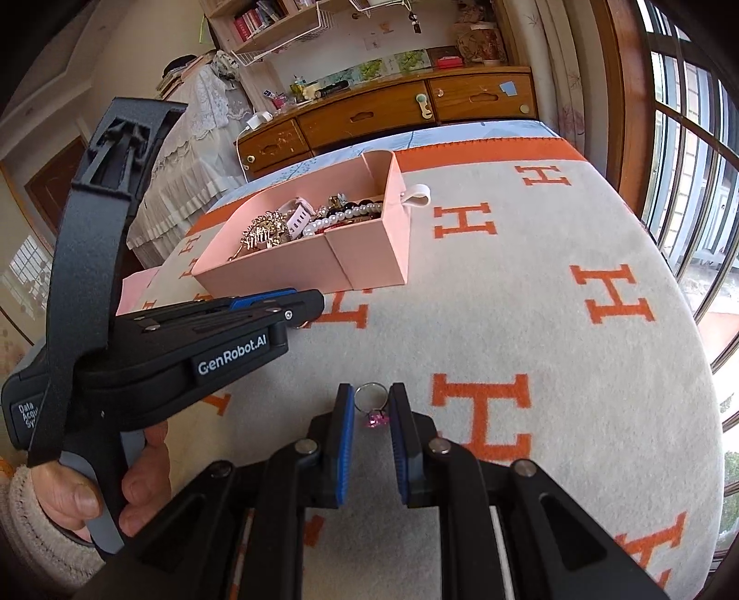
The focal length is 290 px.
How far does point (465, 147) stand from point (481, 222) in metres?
0.17

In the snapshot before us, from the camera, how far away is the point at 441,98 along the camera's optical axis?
669 millimetres

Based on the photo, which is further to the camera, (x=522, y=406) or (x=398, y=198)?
(x=398, y=198)

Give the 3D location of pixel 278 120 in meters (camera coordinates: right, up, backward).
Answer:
(-0.356, 0.760, -0.850)

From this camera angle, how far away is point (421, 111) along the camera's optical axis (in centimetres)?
72.9

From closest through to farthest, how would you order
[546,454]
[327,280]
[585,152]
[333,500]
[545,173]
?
1. [333,500]
2. [546,454]
3. [327,280]
4. [545,173]
5. [585,152]

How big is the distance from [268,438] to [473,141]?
377mm

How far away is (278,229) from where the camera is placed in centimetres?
21.7

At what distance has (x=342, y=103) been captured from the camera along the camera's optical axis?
76.5 cm

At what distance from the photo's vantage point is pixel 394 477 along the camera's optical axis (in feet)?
0.35

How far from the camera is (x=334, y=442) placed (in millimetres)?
82

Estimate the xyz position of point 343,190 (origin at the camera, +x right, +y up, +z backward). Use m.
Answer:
(-0.027, 0.126, -0.259)

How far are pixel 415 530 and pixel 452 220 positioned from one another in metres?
0.20

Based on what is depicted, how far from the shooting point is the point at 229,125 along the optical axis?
1.00 m

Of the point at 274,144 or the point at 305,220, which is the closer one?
the point at 305,220

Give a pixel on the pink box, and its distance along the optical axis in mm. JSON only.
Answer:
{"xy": [295, 270], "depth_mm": 177}

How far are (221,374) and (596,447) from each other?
0.15 meters

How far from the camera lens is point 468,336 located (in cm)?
13.8
